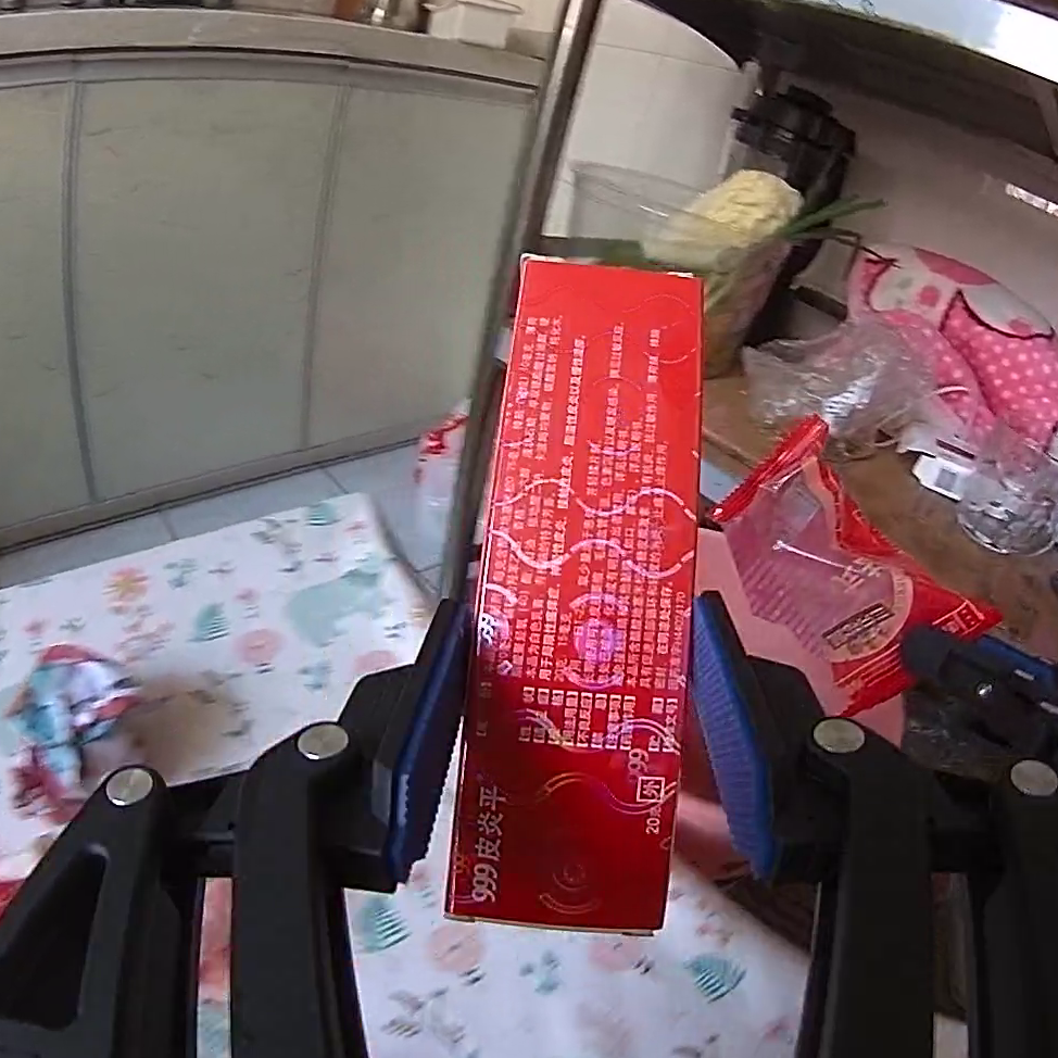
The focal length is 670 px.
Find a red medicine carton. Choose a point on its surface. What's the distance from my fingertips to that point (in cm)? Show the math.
Where the fingertips would meet: at (582, 621), depth ~ 13.1 cm
Red medicine carton: at (572, 726), depth ~ 11.2 cm
Forward = object depth - fingertip depth = 11.2 - 13.1 = -1.9 cm
Right of the fingertips ~ -0.2 cm
Down from the fingertips ~ 1.5 cm
Straight-line distance = sqrt(forward**2 + right**2 + down**2) = sqrt((-1.9)**2 + (-0.2)**2 + 1.5**2) = 2.4 cm
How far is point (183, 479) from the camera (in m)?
0.954
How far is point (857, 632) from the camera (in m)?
0.218
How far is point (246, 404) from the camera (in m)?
0.983
